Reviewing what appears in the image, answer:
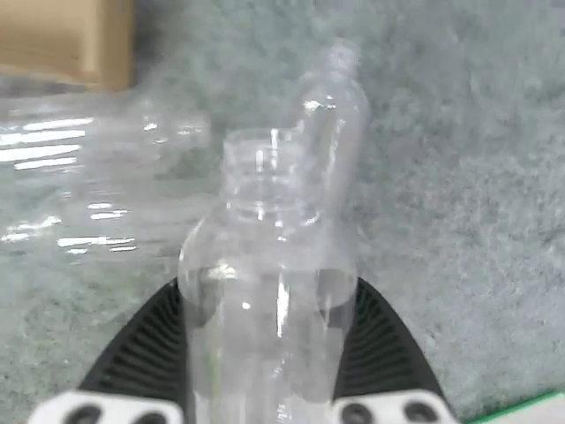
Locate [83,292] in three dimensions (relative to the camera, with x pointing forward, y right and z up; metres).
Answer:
(0.223, -0.115, -0.045)

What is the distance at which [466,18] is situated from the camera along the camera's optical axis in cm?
22.4

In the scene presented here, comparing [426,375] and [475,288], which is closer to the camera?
[426,375]

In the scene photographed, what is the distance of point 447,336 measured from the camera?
26.2 centimetres

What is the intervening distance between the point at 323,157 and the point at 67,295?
0.162 m

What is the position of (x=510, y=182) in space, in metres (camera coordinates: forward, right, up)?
(0.247, 0.136, 0.019)

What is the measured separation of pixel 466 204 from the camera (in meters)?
0.247

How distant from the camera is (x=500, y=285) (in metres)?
0.261

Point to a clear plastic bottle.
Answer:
(266,199)

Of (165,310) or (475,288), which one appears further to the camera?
(475,288)

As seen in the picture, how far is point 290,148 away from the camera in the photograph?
0.209 metres

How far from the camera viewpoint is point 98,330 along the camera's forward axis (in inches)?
8.96

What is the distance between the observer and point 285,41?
0.705 feet

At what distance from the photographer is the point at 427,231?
246 mm

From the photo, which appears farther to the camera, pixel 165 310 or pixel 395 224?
pixel 395 224

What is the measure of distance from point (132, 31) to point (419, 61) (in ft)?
0.507

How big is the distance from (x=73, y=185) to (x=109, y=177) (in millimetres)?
19

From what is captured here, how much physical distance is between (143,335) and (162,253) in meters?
0.136
